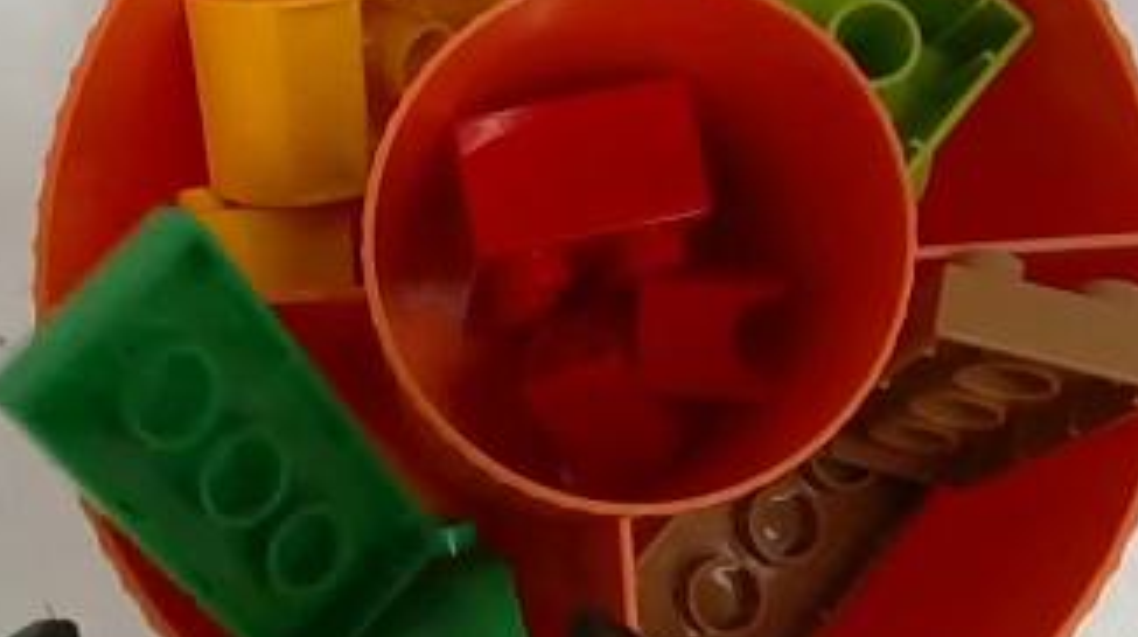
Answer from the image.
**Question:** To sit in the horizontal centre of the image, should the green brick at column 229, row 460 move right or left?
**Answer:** right

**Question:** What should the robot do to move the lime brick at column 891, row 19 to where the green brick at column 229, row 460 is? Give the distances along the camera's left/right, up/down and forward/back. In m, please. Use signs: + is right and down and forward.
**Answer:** -0.089, 0.061, -0.023

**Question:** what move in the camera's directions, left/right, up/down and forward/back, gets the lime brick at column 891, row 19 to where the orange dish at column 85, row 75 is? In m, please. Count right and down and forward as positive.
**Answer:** -0.109, 0.011, -0.011

